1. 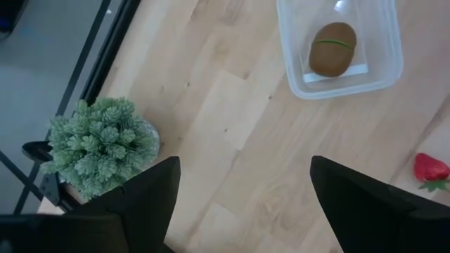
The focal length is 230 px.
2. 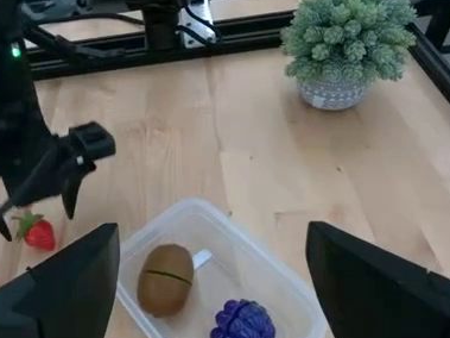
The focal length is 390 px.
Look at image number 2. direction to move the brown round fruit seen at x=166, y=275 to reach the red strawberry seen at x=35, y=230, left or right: left
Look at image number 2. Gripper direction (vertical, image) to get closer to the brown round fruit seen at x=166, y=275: down.
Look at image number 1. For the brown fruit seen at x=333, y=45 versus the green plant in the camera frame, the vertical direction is up.
